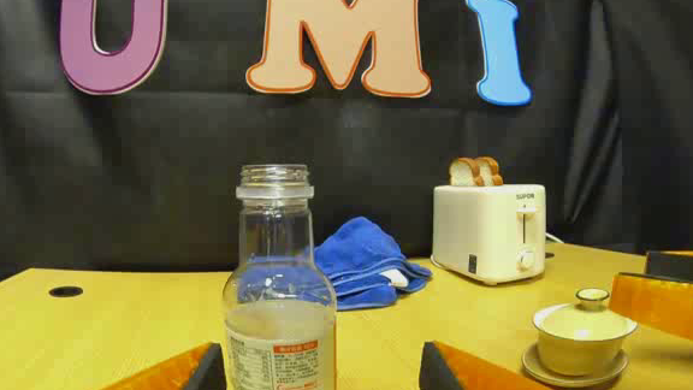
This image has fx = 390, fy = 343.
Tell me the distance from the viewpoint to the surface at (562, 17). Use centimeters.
72.6 cm

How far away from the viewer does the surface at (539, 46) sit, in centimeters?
73.1 cm

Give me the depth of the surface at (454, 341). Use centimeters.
35.0 cm

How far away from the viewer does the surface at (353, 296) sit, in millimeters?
476 mm

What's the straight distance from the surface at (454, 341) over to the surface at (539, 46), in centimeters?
73.9 cm

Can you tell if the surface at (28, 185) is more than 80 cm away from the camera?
no

